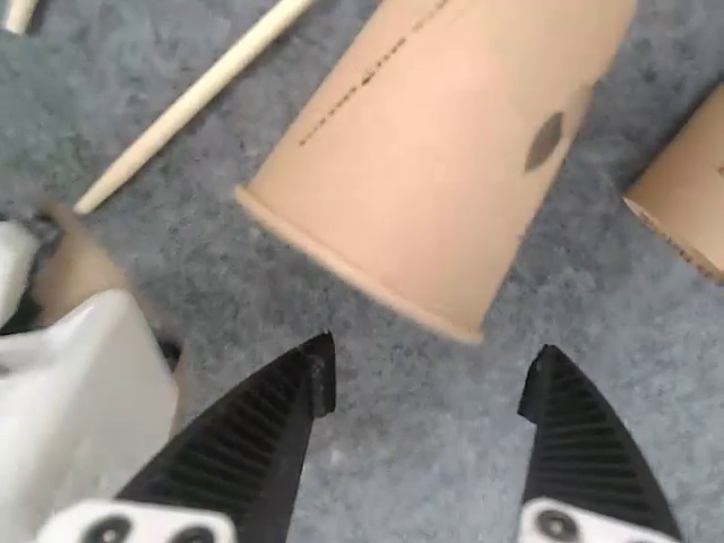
Question: Quick one: depth of the chopstick at column 192, row 102?
Answer: 0.146m.

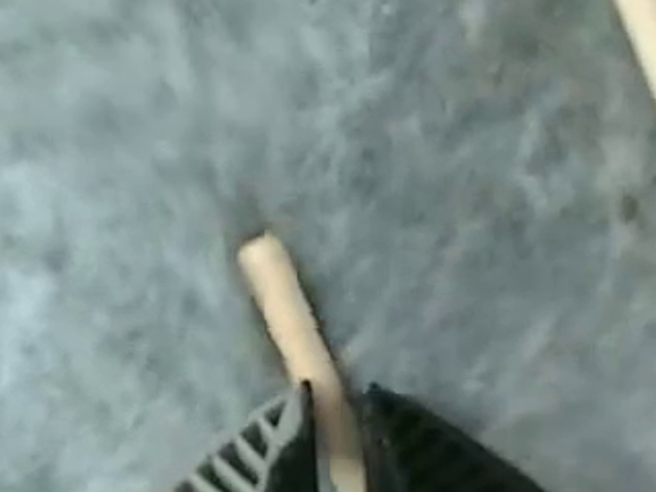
Question: Quick one: depth of the single chopstick at column 281, row 296?
Answer: 0.116m.

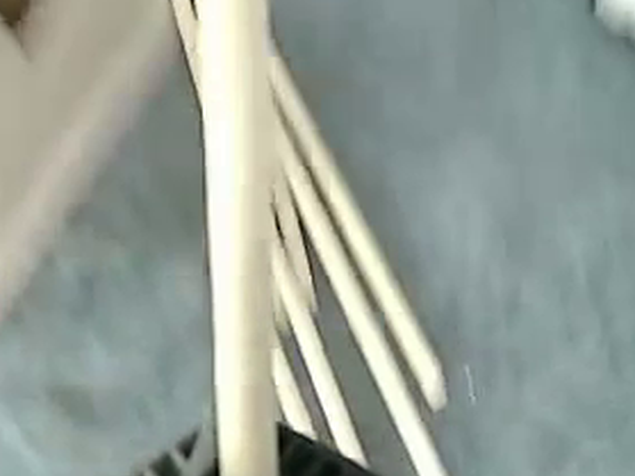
Question: Quick one: depth of the spot at pixel column 303, row 404?
Answer: 0.282m.

